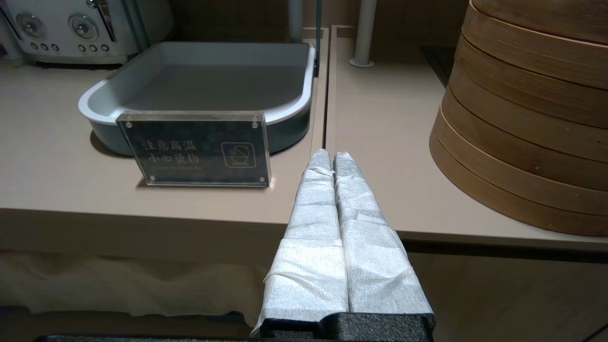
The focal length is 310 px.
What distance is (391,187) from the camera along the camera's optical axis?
0.282 meters

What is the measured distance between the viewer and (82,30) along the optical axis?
1.474 feet

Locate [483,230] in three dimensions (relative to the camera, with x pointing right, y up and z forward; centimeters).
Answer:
(14.4, -4.4, 24.6)

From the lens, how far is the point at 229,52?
0.493 metres

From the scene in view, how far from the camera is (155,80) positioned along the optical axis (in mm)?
459

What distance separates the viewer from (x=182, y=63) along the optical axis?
502 millimetres

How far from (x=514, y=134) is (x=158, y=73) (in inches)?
18.73

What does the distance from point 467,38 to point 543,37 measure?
0.065m

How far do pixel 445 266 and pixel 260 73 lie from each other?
0.365m

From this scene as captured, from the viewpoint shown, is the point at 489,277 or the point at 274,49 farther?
the point at 274,49

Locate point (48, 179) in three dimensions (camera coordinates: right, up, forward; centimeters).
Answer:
(-24.0, -0.4, 28.7)

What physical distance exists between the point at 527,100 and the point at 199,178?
25.9 cm

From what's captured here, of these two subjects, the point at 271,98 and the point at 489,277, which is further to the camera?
the point at 271,98

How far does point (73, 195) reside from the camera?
0.271 m

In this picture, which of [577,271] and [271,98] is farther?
[271,98]

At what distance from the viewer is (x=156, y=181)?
0.277 metres

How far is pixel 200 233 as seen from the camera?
26.5 centimetres
